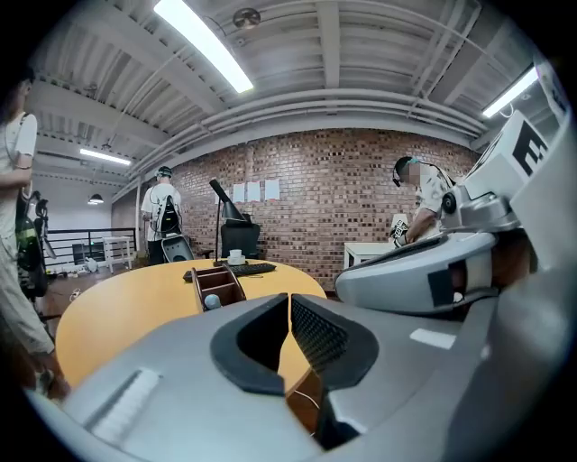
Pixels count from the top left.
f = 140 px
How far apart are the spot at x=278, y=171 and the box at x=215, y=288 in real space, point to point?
1.9 metres
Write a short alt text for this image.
Wide-angle view from a robot gripper facing a yellow table in a brick-walled room with people standing around.
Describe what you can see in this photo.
A gripper with dark jaws is in front of a rounded yellow table holding a compartmented organizer, a keyboard and a few other items. Several people in light tops stand around the room, and a grey and white robotic device fills the right side. Behind them is a brick wall with papers on it, under a white ceiling with pipes and bright lights.
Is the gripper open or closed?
Slightly open
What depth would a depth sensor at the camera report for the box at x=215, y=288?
0.3 metres
